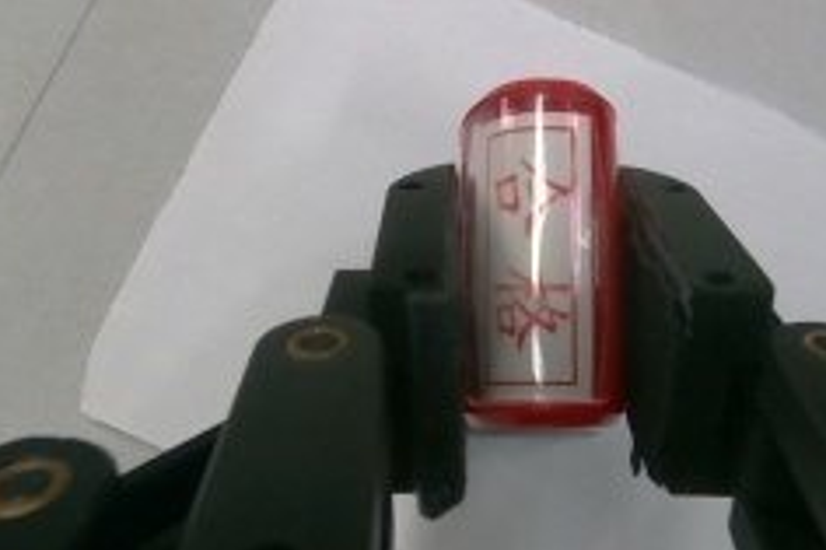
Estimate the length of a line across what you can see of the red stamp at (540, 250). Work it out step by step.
Real size ~ 4.7 cm
Opposite edges: (540, 78), (540, 425)
Size in the image = 425 - 78 = 347 px
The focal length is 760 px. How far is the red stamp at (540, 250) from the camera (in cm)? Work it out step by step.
Depth = focal length * real size / size in the image = 760 * 4.7 / 347 = 10.3 cm
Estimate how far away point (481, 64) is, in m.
0.148
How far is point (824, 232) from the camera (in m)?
0.148
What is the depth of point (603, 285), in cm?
10.2
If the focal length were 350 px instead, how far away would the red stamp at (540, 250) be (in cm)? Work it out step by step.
Depth = focal length * real size / size in the image = 350 * 4.7 / 347 = 4.7 cm
